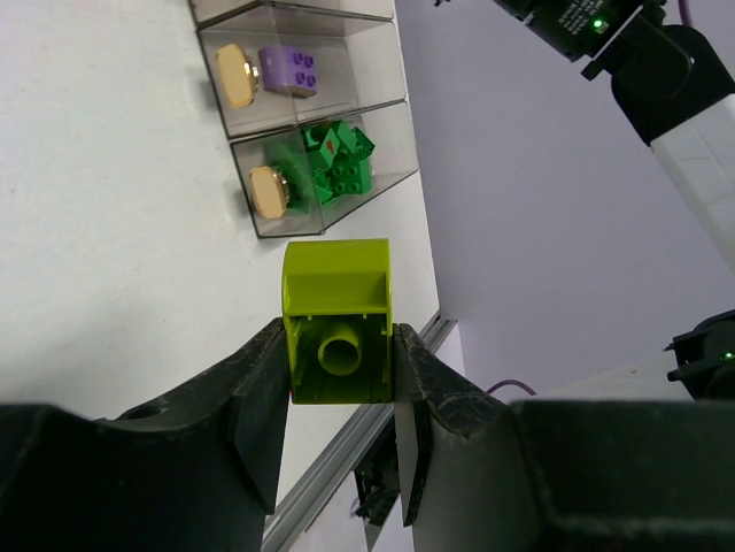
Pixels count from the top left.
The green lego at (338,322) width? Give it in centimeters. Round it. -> Around 3 centimeters across.
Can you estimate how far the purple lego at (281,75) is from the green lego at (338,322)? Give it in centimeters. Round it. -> About 22 centimeters apart.
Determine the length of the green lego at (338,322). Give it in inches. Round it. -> I'd say 2 inches.
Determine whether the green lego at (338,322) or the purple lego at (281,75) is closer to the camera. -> The green lego is closer.
